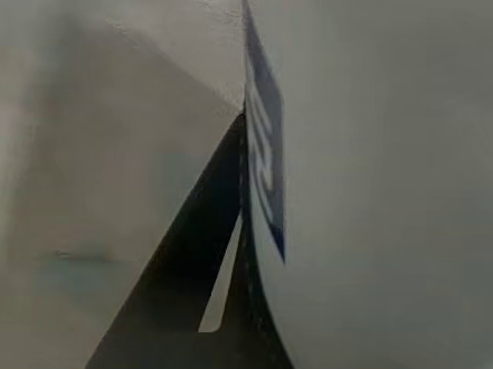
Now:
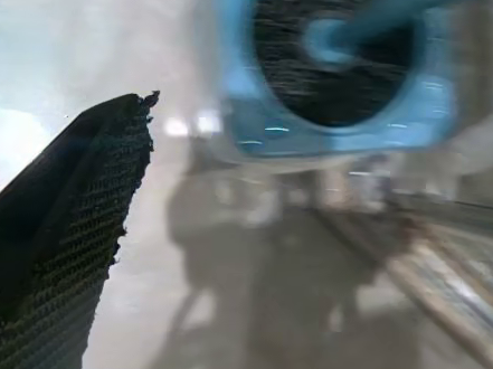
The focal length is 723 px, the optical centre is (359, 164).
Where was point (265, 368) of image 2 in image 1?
out of view
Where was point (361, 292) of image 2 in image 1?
out of view
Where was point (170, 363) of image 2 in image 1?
out of view
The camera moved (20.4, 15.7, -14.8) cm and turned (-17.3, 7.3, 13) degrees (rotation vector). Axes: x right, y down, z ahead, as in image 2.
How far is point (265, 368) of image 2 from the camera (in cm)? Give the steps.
In image 1: out of view, so can't triangulate
Depth by eye: about 45.2 cm
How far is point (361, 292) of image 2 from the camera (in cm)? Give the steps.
In image 1: out of view, so can't triangulate
Depth by eye: about 46.7 cm
